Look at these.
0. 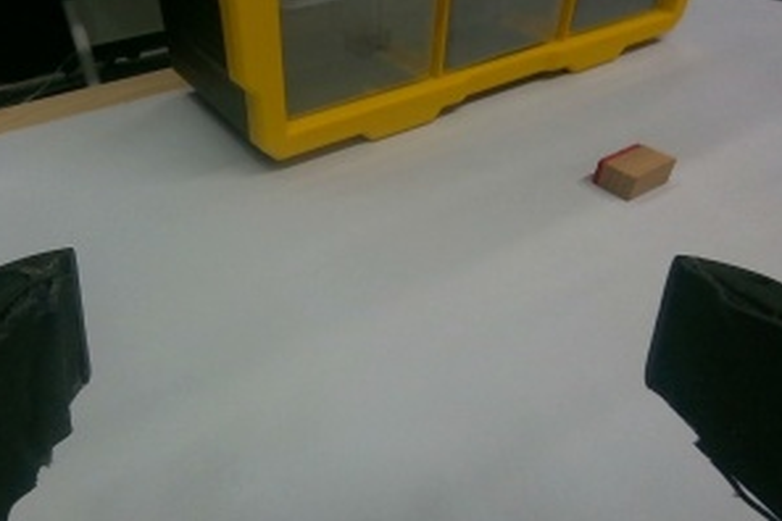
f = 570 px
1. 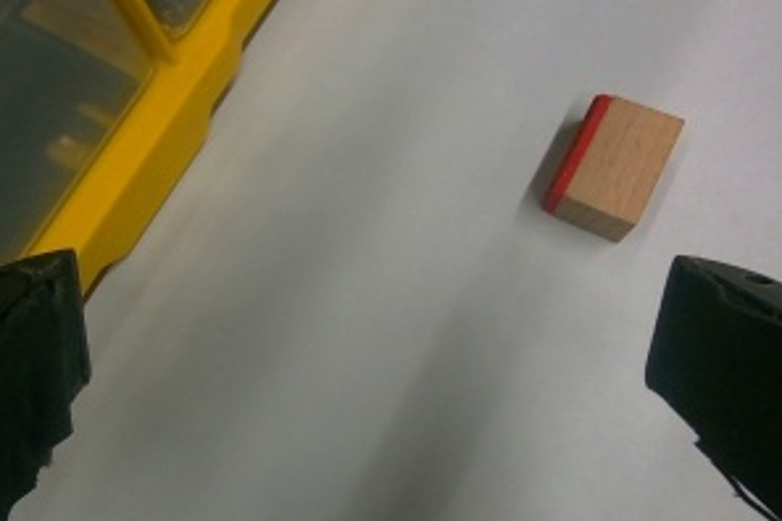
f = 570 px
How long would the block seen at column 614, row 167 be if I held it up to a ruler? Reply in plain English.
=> 1.5 inches end to end.
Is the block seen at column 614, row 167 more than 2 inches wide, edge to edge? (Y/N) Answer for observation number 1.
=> N
